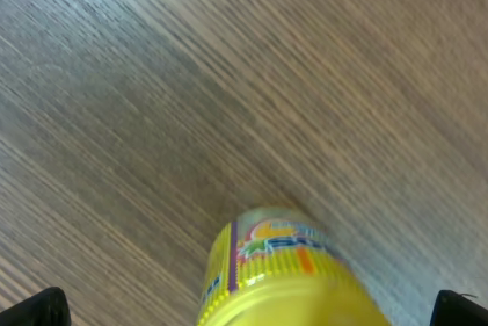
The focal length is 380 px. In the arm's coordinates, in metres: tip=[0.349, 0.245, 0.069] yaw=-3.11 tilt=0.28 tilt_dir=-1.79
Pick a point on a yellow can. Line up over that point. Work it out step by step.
Yellow can: pixel (293, 323)
Where the gripper would land: (249, 307)
Offset right in the picture ≈ 0.010 m
Offset up in the picture ≈ 0.001 m
Picture right, in the arm's axes = (cos(yaw), sin(yaw)) = (cos(-3.11), sin(-3.11)) = (-1.000, -0.032)
Picture up, in the arm's axes = (-sin(yaw), cos(yaw)) = (0.032, -1.000)
Move = offset right × picture right + offset up × picture up = 0.010 × (-1.000, -0.032) + 0.001 × (0.032, -1.000) = (-0.010, -0.001) m
Goal = tip + move = (0.349, 0.245) + (-0.010, -0.001) = (0.339, 0.244) m
Length of the move = √((-0.010)² + (-0.001)²) = 0.010 m
Lined up before moving (within 0.02 m)? 0.010 < 0.02, so yes
